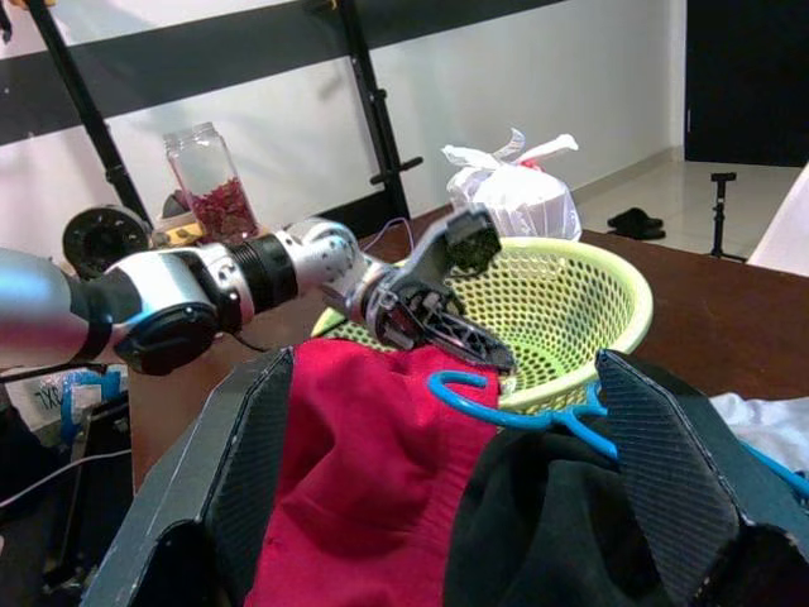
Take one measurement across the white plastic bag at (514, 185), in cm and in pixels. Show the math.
Actual span ≈ 17.1 cm
Endpoints: (448, 189), (564, 183)
Apparent span = √((564 - 448)² + (189 - 183)²) = 116 px
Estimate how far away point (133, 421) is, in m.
0.606
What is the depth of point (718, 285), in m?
0.555
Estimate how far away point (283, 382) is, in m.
0.101
